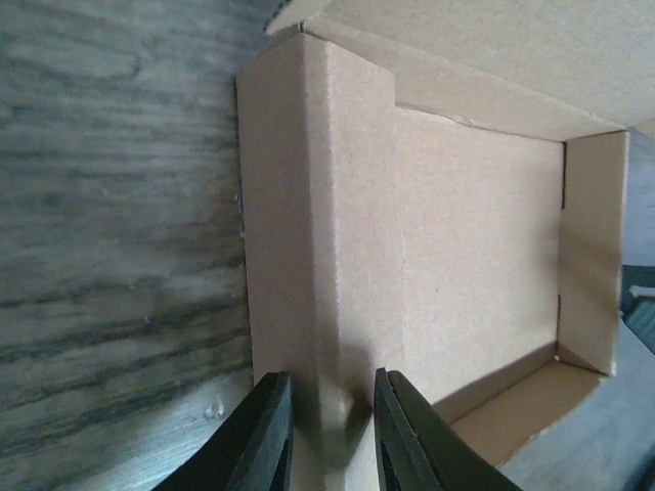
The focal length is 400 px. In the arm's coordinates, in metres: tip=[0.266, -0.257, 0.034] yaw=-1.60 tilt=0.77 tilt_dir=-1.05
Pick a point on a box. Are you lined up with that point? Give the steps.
Box: at (435, 145)
Spot straight below the gripper: (334, 395)
Offset right in the image ~ 0.067 m
Offset up in the image ~ 0.069 m
Image right, in the arm's axes = (cos(yaw), sin(yaw)) = (cos(-1.60), sin(-1.60)) = (-0.029, -1.000)
Image up, in the arm's axes = (-sin(yaw), cos(yaw)) = (1.000, -0.029)
Move = offset right * image right + offset up * image up = 0.067 * (-0.029, -1.000) + 0.069 * (1.000, -0.029) = (0.067, -0.069) m
Target = tip + move = (0.266, -0.257) + (0.067, -0.069) = (0.333, -0.326) m
Length of the move = sqrt(0.067**2 + (-0.069)**2) = 0.096 m
Lined up (within 0.02 m)? 0.096 >= 0.02, so no
